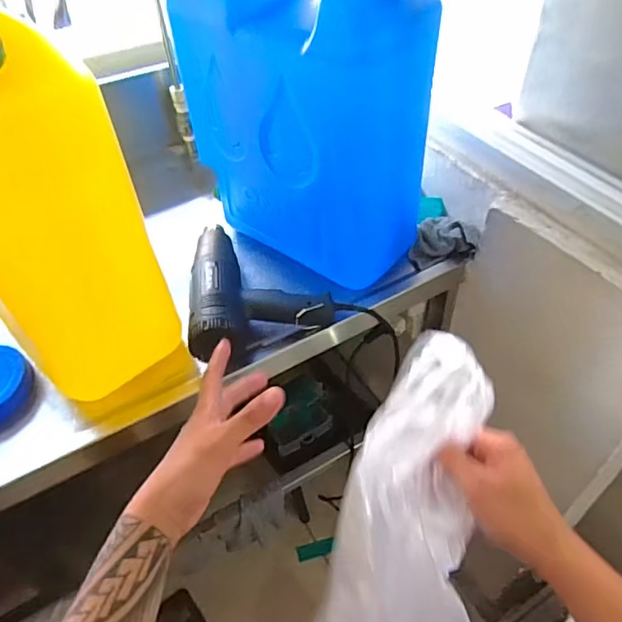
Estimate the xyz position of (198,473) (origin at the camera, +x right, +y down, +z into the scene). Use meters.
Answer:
(-0.077, 0.112, 0.359)

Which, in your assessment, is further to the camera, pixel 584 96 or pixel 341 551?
pixel 584 96

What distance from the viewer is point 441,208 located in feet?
2.681

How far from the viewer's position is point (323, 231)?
0.666 metres

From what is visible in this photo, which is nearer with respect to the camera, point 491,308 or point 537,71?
point 537,71

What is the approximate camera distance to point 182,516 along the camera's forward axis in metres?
0.365

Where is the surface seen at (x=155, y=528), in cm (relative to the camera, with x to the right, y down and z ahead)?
(-10.4, 14.5, 34.9)

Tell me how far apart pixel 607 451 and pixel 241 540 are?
2.053 feet

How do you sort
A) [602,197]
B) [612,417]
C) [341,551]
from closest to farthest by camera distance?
[341,551] < [602,197] < [612,417]

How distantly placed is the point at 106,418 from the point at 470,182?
579 mm

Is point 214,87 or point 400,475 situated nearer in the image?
point 400,475

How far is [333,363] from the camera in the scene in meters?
1.330

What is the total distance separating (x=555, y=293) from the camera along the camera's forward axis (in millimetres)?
649

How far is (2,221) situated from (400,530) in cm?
41.0

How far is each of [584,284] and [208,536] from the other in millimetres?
731

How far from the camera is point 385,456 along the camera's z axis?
0.393 m

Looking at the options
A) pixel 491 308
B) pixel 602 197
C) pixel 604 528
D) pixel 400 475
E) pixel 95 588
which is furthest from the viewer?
pixel 604 528

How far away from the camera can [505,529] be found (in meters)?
0.370

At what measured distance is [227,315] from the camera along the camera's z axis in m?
0.645

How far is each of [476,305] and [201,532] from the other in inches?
24.03

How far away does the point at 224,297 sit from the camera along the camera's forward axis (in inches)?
25.98

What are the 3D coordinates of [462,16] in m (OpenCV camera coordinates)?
(0.207, -0.401, 0.704)

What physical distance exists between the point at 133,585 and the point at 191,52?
1.850ft
